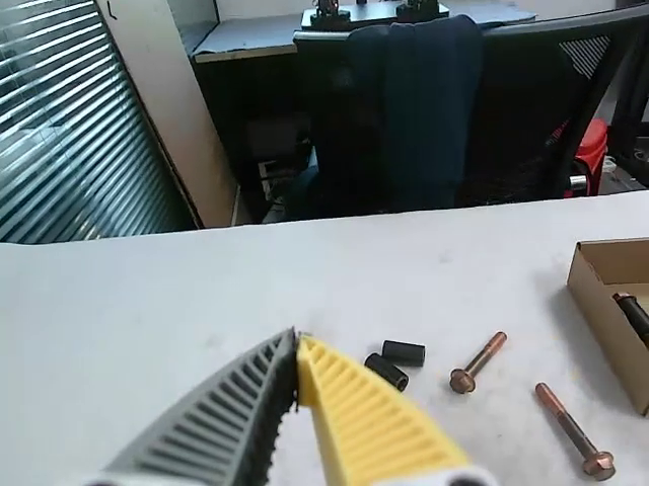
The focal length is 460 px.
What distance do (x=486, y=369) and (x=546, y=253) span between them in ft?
0.517

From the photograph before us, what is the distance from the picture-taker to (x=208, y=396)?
0.097 metres

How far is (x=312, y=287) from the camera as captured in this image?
0.456 m

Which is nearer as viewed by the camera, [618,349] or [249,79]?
[618,349]

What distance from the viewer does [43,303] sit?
490 millimetres

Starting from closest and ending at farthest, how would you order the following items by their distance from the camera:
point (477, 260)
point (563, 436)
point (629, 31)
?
point (563, 436) < point (477, 260) < point (629, 31)

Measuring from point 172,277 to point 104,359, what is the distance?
0.112m

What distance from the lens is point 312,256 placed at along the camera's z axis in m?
0.493

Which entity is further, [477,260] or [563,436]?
[477,260]

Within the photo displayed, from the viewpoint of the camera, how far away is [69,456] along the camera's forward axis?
13.43 inches

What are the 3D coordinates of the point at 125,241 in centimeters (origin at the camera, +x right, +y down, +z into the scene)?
(-24.8, -0.4, 56.6)

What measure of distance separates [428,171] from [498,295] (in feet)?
0.620

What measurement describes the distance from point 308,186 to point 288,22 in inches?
44.21

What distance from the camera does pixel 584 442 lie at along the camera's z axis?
29.0 cm

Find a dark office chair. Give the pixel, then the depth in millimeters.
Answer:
[522, 111], 628 millimeters

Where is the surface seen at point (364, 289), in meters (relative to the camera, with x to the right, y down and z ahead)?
(0.037, 0.043, 0.443)

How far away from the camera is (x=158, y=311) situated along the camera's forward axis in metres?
0.458

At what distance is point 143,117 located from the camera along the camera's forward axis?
3.345 ft
